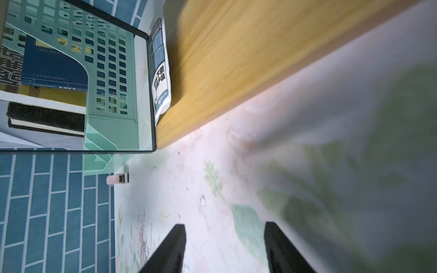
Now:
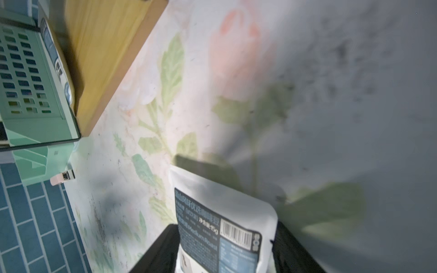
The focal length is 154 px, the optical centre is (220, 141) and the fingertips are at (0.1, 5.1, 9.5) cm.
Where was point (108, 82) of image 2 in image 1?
[233, 98]
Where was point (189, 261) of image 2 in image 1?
out of view
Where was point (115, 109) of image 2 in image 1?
[222, 132]
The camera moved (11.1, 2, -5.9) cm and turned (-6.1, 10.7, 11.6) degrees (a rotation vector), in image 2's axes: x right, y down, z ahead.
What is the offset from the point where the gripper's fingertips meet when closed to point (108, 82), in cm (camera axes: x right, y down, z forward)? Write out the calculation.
In image 1: (233, 98)
Lens distortion: small
Corrected for the turn = (233, 98) rotated by (6.1, -10.7, -11.6) degrees = (193, 81)
Shift in x = 193 - 108 = 85 px
Pixels from centre = 193 - 220 = -27 px
Depth = (focal length * move right - pixels from centre * move ahead) / shift = (154 * 11.1 - (-27) * (-5.9)) / 85 = (1709.4 - 159.3) / 85 = 1550.1 / 85 = 18.2 cm
Right of the camera ≈ -13.4 cm
Down from the camera ≈ -6.5 cm
Offset = (right, down, depth) - fingertips = (-13.4, -6.5, 18.2) - (0.1, 5.1, 9.5) = (-13.5, -11.6, 8.7) cm
Between the fingers? no
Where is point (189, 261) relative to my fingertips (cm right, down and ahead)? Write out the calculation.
In image 1: out of view, so can't triangulate
Depth ≈ 12.5 cm
Right of the camera ≈ -2.5 cm
Down from the camera ≈ 9.1 cm
Offset = (right, down, depth) - fingertips = (-2.5, 9.1, 12.5) - (0.1, 5.1, 9.5) = (-2.6, 4.0, 3.0) cm
Between the fingers? no
